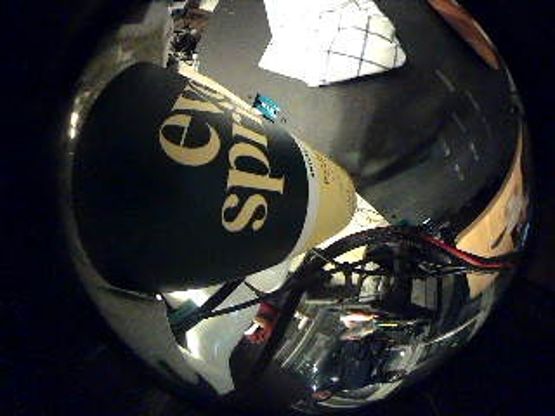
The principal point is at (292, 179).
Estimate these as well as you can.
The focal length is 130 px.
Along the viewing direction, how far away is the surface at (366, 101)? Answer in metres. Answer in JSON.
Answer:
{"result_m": 0.214}
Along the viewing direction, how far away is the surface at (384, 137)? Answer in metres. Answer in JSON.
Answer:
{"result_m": 0.225}
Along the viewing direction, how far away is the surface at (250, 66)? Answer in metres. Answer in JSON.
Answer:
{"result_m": 0.288}
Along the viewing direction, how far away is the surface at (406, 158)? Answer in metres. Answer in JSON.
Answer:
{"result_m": 0.216}
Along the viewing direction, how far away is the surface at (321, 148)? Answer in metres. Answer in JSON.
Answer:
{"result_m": 0.301}
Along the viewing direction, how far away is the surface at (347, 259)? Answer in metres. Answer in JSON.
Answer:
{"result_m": 1.223}
